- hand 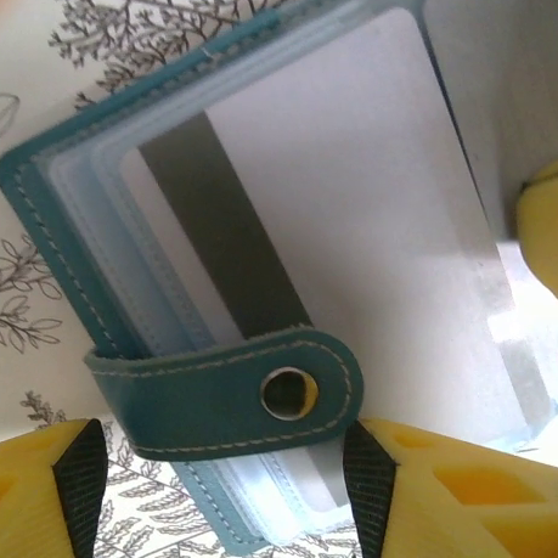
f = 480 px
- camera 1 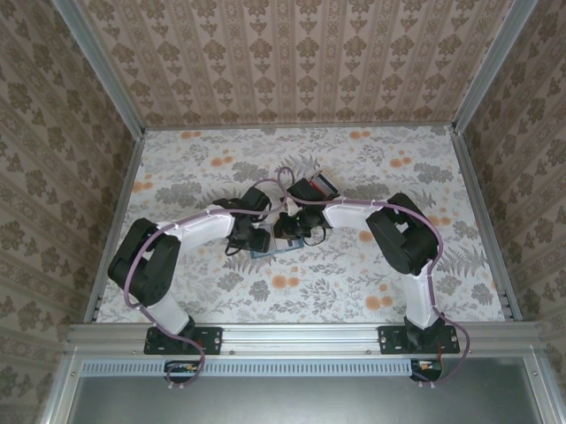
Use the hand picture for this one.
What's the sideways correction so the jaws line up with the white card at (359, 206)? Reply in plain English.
24 mm to the right to line up with the white card at (359, 206).
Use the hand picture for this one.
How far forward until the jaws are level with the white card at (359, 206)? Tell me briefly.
13 mm more.
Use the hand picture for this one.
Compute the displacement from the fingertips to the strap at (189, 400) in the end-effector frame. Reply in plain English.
7 mm to the left, 13 mm up and 3 mm back to reach the strap at (189, 400).
